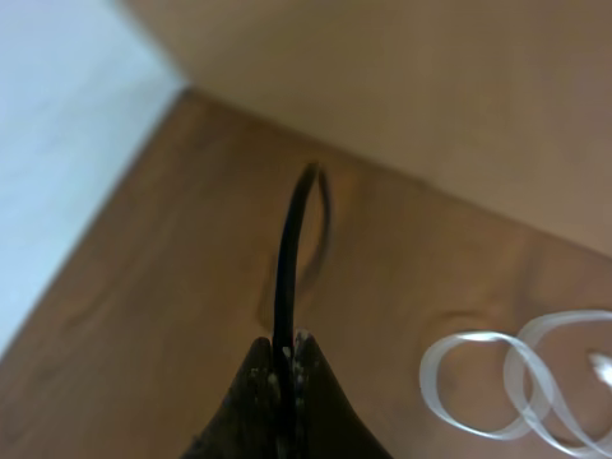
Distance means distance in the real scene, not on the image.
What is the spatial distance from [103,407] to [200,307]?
0.177 metres

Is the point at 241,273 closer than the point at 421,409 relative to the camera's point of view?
No

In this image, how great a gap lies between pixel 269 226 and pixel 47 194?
0.300 metres

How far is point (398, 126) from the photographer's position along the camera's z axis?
16.11 inches

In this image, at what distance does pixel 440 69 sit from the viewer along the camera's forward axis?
30.1 centimetres

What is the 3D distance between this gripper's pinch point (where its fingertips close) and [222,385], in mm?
424

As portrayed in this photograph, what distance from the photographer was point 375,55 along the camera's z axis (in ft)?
1.064

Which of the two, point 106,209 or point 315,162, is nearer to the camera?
point 315,162

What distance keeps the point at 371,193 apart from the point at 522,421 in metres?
0.280

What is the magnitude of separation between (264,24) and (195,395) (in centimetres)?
41.0

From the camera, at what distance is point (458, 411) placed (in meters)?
0.421

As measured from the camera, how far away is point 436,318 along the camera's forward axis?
45.3cm

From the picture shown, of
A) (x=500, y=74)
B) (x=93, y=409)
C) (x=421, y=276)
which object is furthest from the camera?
(x=93, y=409)

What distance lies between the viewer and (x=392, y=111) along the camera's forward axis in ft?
1.276

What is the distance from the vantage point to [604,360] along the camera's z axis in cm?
40.7

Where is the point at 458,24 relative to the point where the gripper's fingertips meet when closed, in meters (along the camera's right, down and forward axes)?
(0.099, -0.158, 0.160)

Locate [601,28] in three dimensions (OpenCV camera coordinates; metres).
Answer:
(0.145, -0.099, 0.214)

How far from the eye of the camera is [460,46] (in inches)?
10.66

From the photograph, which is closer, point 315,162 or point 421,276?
point 421,276

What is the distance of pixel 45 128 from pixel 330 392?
0.551 m

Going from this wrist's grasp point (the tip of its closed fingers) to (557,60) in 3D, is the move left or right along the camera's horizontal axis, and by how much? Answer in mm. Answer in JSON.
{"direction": "right", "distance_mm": 150}

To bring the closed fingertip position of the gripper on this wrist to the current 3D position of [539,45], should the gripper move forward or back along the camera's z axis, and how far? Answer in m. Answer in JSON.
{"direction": "forward", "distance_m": 0.145}

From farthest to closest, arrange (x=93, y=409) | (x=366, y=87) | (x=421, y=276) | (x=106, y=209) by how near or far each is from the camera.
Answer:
(x=106, y=209) → (x=93, y=409) → (x=421, y=276) → (x=366, y=87)

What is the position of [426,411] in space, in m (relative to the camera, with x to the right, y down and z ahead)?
(0.121, 0.184, 0.427)

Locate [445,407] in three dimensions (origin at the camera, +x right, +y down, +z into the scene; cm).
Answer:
(13.9, 17.8, 42.4)

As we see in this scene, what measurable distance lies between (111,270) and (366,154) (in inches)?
15.14

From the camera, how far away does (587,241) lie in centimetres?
42.6
